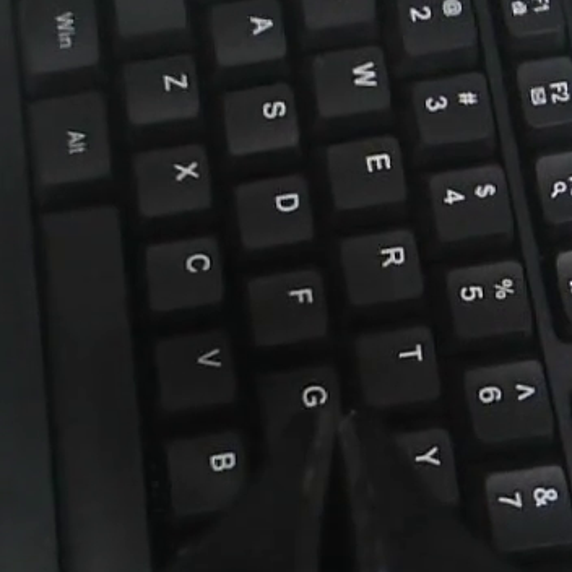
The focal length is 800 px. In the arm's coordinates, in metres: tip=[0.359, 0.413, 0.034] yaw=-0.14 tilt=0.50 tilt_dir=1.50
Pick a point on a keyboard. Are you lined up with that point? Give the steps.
Keyboard: pixel (280, 174)
Going straight down, the gripper lands at: (335, 494)
Gap right in the picture ≈ -0.012 m
Gap up in the picture ≈ 0.061 m
Picture right, in the arm's axes = (cos(yaw), sin(yaw)) = (cos(-0.14), sin(-0.14)) = (0.990, -0.140)
Picture up, in the arm's axes = (-sin(yaw), cos(yaw)) = (0.140, 0.990)
Move = gap right × picture right + gap up × picture up = -0.012 × (0.990, -0.140) + 0.061 × (0.140, 0.990) = (-0.003, 0.062) m
New position = tip + move = (0.359, 0.413) + (-0.003, 0.062) = (0.356, 0.475) m
Distance to move = √((-0.003)² + 0.062²) = 0.062 m
Lined up (within 0.02 m)? 0.062 ≥ 0.02, so no
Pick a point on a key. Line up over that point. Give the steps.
Key: pixel (528, 501)
Going straight down, the gripper lands at: (335, 494)
Gap right in the picture ≈ 0.034 m
Gap up in the picture ≈ 0.000 m
Picture right, in the arm's axes = (cos(yaw), sin(yaw)) = (cos(-0.14), sin(-0.14)) = (0.990, -0.140)
Picture up, in the arm's axes = (-sin(yaw), cos(yaw)) = (0.140, 0.990)
Move = gap right × picture right + gap up × picture up = 0.034 × (0.990, -0.140) + 0.000 × (0.140, 0.990) = (0.034, -0.005) m
New position = tip + move = (0.359, 0.413) + (0.034, -0.005) = (0.393, 0.408) m
Distance to move = √(0.034² + (-0.005)²) = 0.034 m
Lined up to begin with (within 0.02 m)? 0.034 ≥ 0.02, so no
